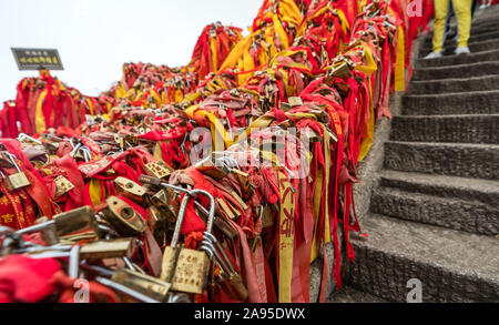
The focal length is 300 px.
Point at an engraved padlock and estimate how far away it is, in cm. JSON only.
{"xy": [186, 259], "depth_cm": 29.7}
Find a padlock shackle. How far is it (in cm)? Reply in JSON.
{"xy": [184, 207], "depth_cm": 33.2}
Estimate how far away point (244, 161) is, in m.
0.48
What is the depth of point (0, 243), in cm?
26.4
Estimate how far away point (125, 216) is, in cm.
30.2
